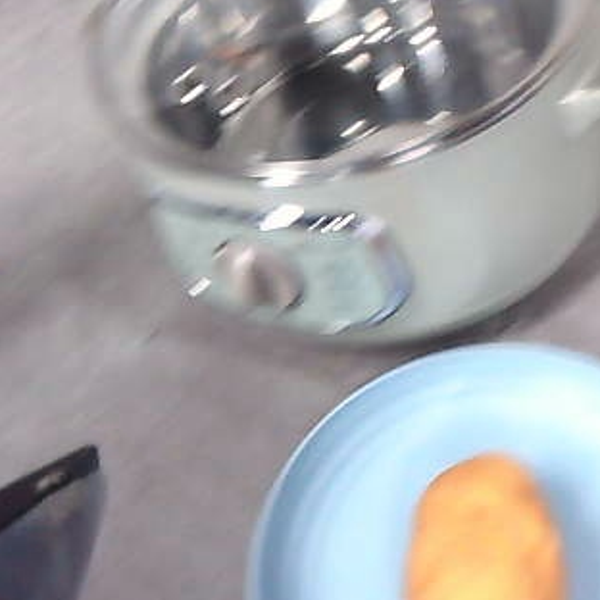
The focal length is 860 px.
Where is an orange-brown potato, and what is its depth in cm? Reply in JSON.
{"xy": [483, 574], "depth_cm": 30.5}
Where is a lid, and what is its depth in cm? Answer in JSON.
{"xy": [347, 22], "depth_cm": 49.5}
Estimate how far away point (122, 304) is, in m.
0.50
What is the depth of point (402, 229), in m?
0.36
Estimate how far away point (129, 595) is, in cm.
39.2
